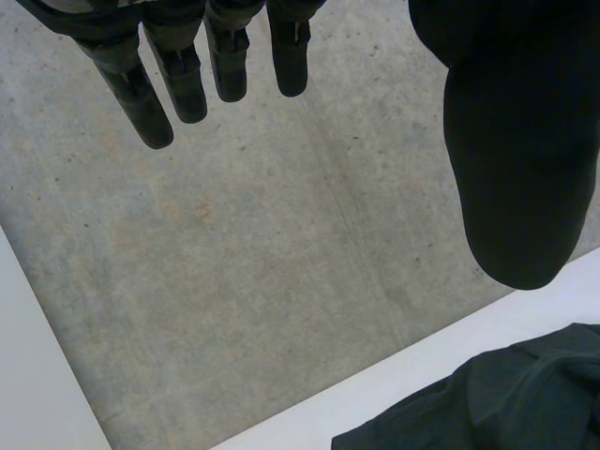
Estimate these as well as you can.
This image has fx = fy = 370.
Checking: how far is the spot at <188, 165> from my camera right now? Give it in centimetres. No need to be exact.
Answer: 67
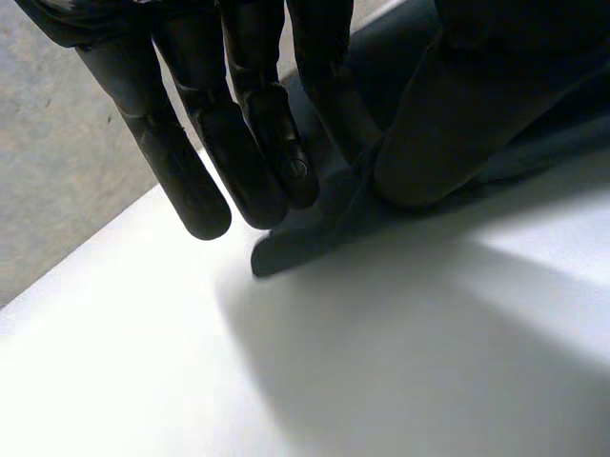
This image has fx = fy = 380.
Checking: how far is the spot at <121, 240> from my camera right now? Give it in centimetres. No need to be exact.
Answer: 43
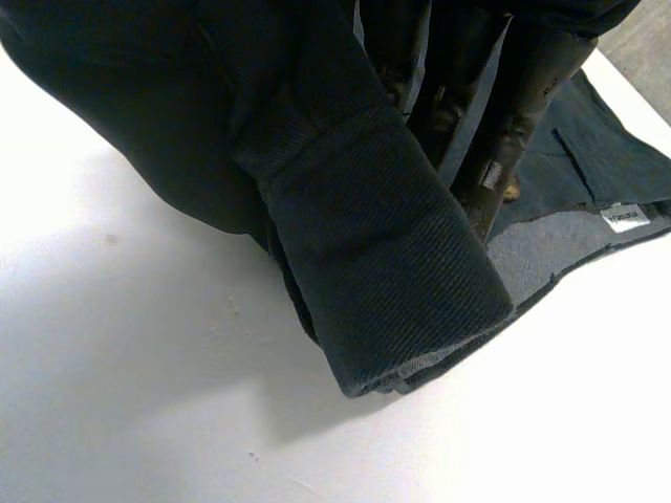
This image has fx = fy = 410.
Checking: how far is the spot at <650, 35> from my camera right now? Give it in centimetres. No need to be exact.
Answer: 57
